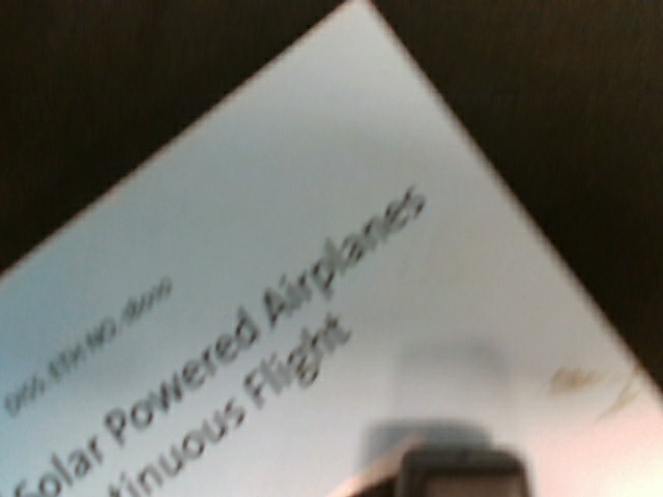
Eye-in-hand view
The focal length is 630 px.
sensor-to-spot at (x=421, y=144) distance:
11 cm
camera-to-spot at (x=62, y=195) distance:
12 cm
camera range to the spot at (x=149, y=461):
11 cm
